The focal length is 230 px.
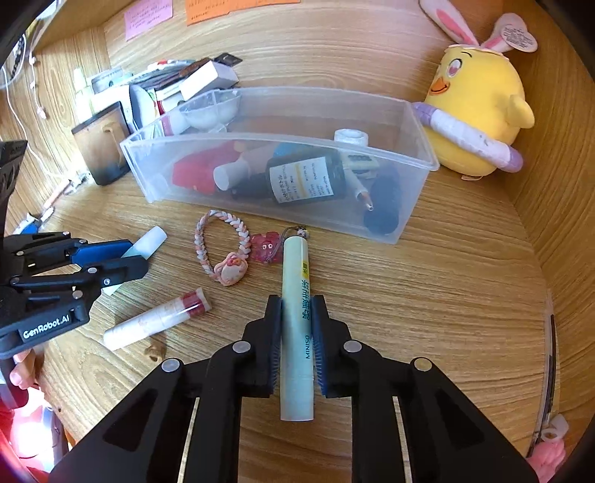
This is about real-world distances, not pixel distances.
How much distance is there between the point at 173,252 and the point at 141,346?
8.0cm

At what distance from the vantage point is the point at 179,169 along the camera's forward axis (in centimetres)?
16.9

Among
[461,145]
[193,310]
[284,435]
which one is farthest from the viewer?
[461,145]

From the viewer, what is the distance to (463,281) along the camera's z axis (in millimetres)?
136

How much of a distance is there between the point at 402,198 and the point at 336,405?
0.124 m

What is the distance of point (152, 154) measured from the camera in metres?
0.160

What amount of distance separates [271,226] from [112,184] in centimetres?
28.5

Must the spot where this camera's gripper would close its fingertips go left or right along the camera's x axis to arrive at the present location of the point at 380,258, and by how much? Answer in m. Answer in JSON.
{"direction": "right", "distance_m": 0.061}

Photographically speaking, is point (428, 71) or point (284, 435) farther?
point (428, 71)

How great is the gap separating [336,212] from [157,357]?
15.5 centimetres

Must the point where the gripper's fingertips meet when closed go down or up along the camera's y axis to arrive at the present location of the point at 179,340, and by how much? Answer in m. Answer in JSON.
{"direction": "down", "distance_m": 0.022}

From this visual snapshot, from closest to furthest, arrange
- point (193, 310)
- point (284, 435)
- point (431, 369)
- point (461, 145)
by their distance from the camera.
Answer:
point (431, 369)
point (284, 435)
point (193, 310)
point (461, 145)

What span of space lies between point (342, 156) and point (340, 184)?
2.1cm

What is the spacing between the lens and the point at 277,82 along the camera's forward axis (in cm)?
31.1

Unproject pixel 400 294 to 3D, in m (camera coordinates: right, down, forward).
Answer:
(0.070, 0.031, 0.136)

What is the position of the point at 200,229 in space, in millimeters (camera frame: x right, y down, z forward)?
(-77, -14, 180)

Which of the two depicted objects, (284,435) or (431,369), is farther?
(284,435)

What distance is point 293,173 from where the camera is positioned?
0.142m

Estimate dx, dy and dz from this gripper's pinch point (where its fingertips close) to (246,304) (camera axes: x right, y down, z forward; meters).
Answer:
(-0.030, 0.000, 0.009)

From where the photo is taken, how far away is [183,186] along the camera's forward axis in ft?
0.618

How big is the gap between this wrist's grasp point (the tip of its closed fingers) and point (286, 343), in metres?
0.027

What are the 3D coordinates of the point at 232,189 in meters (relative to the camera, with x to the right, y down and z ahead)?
(-0.048, -0.045, 0.173)

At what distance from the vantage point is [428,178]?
0.219 meters

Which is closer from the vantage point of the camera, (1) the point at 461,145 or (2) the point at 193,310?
(2) the point at 193,310

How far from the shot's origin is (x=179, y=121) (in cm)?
21.6

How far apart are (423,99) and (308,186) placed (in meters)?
0.298

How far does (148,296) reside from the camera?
14.3 centimetres
